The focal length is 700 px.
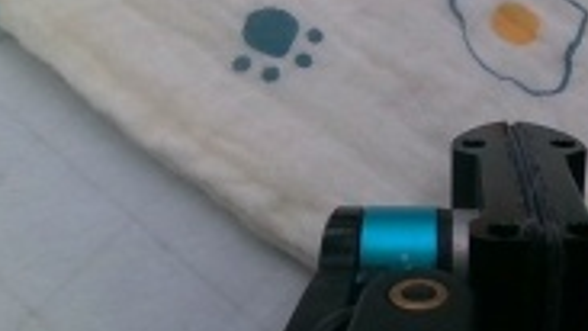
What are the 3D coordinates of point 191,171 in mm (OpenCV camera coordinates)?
(-17, 1, 124)

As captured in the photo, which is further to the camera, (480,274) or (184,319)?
(184,319)

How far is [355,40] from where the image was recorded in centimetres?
13.4

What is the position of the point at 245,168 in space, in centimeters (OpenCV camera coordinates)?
(-0.8, 0.0, 12.3)

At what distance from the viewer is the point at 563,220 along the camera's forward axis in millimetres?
69

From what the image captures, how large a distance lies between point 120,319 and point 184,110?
0.124ft

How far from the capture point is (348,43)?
0.437 feet

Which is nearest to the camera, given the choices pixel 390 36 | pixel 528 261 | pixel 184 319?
pixel 528 261

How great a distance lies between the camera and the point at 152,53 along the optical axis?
0.138m

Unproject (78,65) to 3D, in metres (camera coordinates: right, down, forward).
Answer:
(-0.038, -0.018, 0.138)

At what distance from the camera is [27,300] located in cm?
11.7

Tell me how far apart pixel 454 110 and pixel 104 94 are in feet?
0.206

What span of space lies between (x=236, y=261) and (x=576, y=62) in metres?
0.072

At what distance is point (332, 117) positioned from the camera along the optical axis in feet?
0.412

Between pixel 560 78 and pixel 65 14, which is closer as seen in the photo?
pixel 560 78

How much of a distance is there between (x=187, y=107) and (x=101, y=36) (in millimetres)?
24

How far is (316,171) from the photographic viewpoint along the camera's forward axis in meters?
0.121

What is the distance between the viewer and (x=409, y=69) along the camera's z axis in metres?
0.129

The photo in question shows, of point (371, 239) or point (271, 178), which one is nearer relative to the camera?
point (371, 239)

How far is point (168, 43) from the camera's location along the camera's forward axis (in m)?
0.138

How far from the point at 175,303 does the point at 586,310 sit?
66mm

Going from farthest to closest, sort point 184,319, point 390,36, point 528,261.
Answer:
point 390,36
point 184,319
point 528,261

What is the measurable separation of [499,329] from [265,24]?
0.084m
